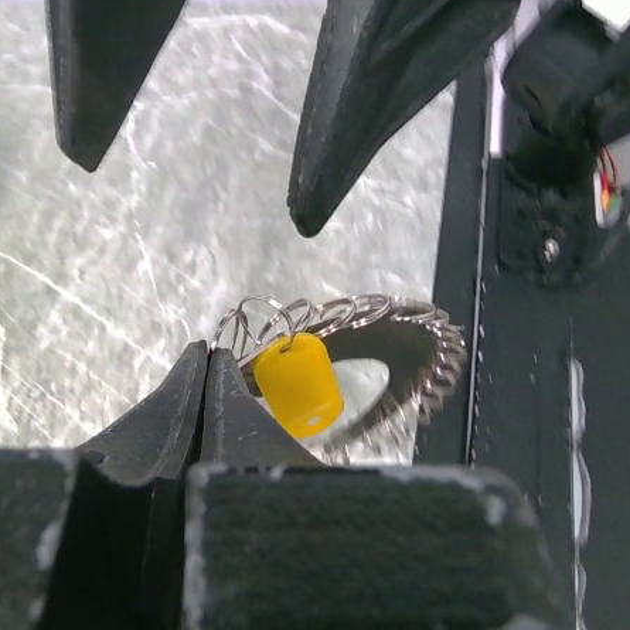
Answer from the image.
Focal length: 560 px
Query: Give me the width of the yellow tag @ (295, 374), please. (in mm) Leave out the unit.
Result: 21
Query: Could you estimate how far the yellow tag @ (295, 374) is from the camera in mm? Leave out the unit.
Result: 158
